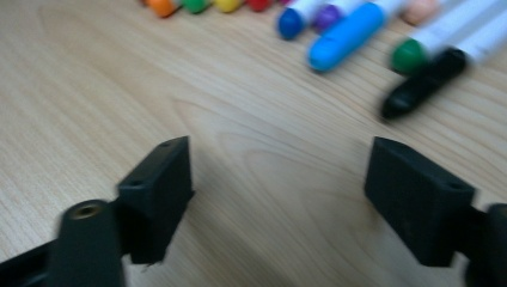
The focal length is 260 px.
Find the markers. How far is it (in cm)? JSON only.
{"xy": [352, 32], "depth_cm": 12.6}
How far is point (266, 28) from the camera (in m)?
0.152
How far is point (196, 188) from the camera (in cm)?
10.7
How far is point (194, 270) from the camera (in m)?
0.092
